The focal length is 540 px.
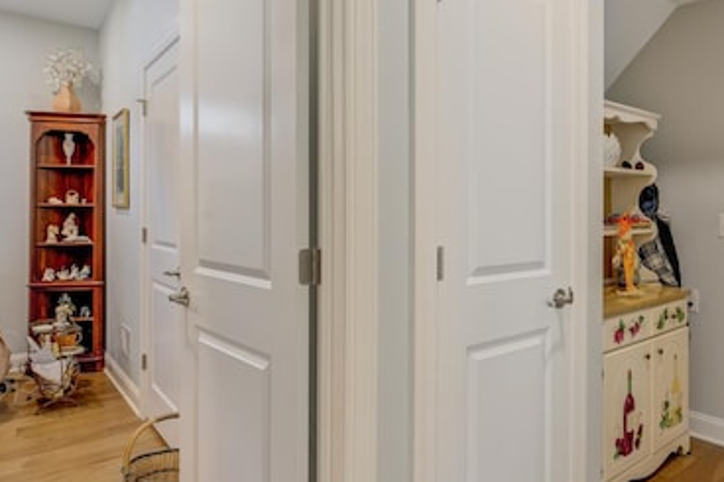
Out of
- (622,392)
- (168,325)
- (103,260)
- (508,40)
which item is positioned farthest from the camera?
(103,260)

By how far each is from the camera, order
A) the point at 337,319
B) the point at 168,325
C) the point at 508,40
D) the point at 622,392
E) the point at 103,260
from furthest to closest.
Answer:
the point at 103,260, the point at 168,325, the point at 622,392, the point at 508,40, the point at 337,319

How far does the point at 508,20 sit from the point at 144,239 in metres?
2.45

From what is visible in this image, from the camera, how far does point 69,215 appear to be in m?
4.66

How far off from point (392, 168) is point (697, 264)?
2.22 metres

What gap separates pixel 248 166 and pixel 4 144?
3.87 metres

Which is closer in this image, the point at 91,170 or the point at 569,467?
the point at 569,467

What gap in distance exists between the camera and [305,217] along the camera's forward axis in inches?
52.8

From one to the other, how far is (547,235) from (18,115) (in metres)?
4.42

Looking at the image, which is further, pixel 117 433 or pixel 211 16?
pixel 117 433

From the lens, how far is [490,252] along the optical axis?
155 cm

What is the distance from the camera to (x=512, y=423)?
5.31ft

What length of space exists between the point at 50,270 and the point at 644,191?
4.32 m

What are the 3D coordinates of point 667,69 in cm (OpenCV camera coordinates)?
(171, -95, 279)

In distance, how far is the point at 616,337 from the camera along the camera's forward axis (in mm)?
2094

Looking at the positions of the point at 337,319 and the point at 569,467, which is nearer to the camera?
the point at 337,319

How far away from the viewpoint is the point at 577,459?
5.84 feet

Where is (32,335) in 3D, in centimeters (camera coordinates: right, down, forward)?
(-236, 68, 434)

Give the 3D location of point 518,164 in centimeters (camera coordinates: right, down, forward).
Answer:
(49, -24, 161)

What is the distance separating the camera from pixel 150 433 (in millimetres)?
3182

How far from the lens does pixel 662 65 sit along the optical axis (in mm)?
2813

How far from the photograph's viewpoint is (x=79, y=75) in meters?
4.54

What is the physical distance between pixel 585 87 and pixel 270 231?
1172 mm
